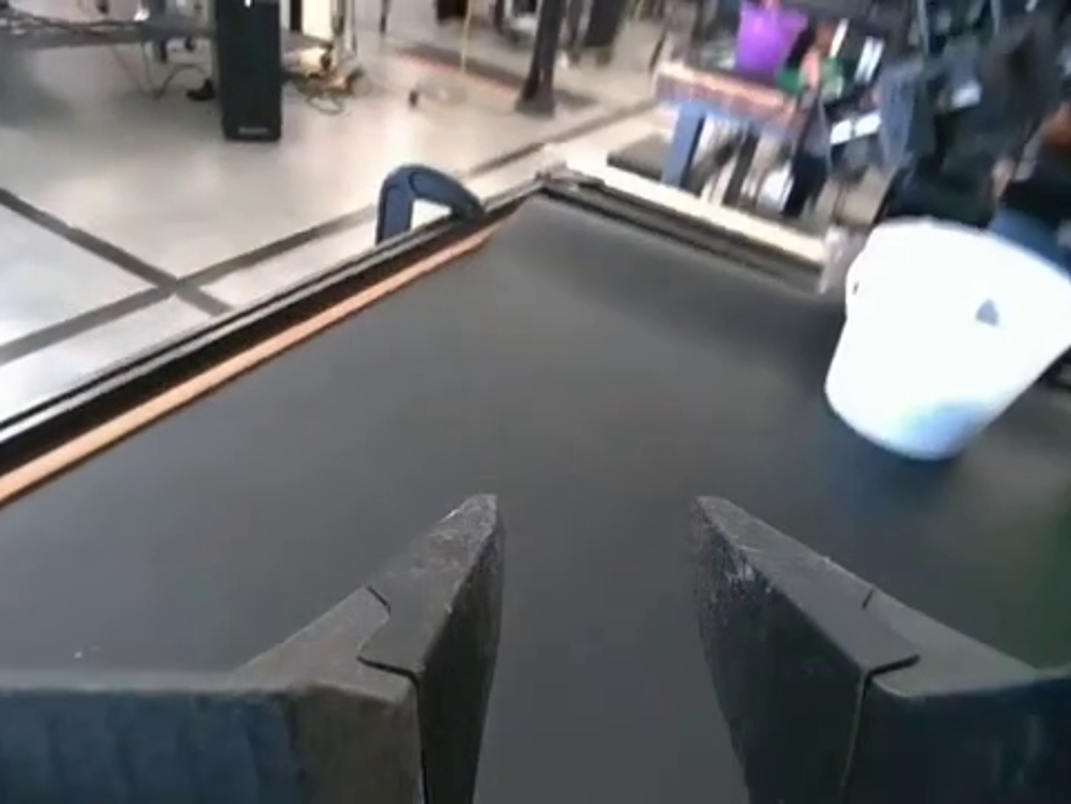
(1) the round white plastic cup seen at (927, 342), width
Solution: about 17.7 centimetres
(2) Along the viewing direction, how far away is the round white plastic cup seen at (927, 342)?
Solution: about 45.6 centimetres
